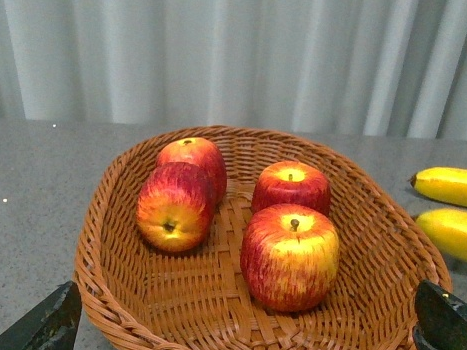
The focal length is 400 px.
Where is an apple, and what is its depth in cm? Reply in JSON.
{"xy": [289, 253], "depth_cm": 25.2}
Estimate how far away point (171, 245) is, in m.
0.325
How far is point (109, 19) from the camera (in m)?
0.588
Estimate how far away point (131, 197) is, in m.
0.352
